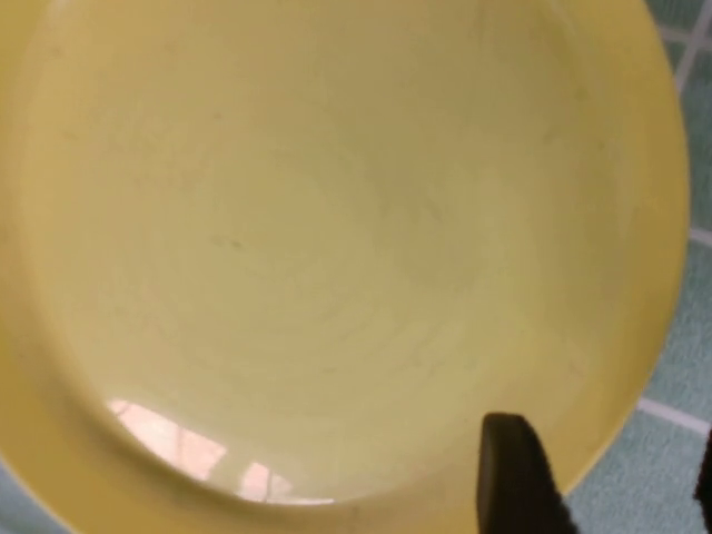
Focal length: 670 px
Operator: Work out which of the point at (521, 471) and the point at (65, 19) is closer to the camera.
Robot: The point at (521, 471).
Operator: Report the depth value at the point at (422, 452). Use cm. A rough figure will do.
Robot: 18 centimeters.
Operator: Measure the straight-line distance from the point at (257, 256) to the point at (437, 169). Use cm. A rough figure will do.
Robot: 6 centimeters.
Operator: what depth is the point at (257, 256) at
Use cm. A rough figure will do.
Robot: 19 centimeters.
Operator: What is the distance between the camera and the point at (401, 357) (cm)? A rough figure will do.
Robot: 18 centimeters.
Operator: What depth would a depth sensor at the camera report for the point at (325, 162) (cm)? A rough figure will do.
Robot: 18 centimeters.
